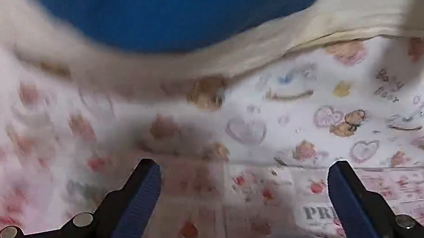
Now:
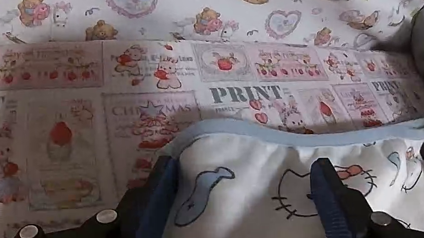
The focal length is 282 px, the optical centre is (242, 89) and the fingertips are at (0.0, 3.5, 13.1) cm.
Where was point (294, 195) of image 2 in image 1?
out of view
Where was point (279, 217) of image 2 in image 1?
out of view
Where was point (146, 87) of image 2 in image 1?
[256, 203]
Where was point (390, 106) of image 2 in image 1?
out of view
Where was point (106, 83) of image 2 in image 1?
[225, 197]
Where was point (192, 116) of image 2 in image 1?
[289, 228]
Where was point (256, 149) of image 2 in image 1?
out of view
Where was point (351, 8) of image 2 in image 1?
[421, 135]
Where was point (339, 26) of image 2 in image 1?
[411, 149]
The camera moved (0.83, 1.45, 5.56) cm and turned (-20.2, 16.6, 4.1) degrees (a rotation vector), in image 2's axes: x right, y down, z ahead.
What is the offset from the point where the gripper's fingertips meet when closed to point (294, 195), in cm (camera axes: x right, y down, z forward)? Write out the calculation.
In image 1: out of view, so can't triangulate
Estimated depth: about 12.8 cm
Right of the camera: about 2.5 cm
Down from the camera: about 5.1 cm
From the fingertips = (right, down, depth) - fingertips = (2.5, 5.1, 12.8) - (0.0, 3.5, 13.1) = (2.5, 1.6, -0.3) cm
Would closing now pinch that exact spot? maybe
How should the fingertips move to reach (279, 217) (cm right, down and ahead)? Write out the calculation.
In image 1: out of view, so can't triangulate
Estimated depth: about 11.8 cm
Right of the camera: about 1.7 cm
Down from the camera: about 5.8 cm
From the fingertips = (right, down, depth) - fingertips = (1.7, 5.8, 11.8) - (0.0, 3.5, 13.1) = (1.7, 2.3, -1.3) cm
Would closing now pinch that exact spot? no
